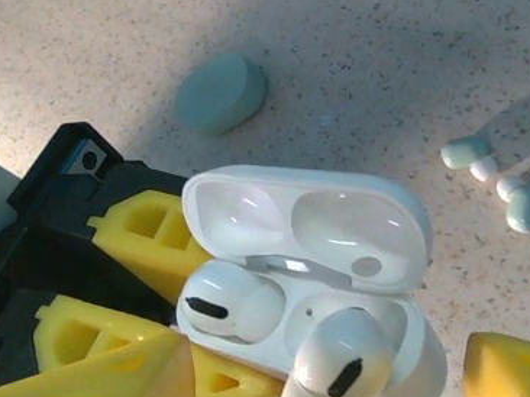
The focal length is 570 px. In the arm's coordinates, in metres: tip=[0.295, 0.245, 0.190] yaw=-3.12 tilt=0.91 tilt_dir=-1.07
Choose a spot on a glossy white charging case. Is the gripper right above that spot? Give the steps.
Glossy white charging case: pixel (341, 239)
Going straight down, the gripper lands at: (327, 362)
Gap right in the image ≈ 0.001 m
Gap up in the image ≈ 0.021 m
Image right, in the arm's axes = (cos(yaw), sin(yaw)) = (cos(-3.12), sin(-3.12)) = (-1.000, -0.022)
Image up, in the arm's axes = (-sin(yaw), cos(yaw)) = (0.022, -1.000)
Move = gap right × image right + gap up × image up = 0.001 × (-1.000, -0.022) + 0.021 × (0.022, -1.000) = (-0.001, -0.021) m
Goal = tip + move = (0.295, 0.245) + (-0.001, -0.021) = (0.294, 0.224) m
Distance to move = √((-0.001)² + (-0.021)²) = 0.021 m
Lined up (within 0.02 m)? 0.021 ≥ 0.02, so no
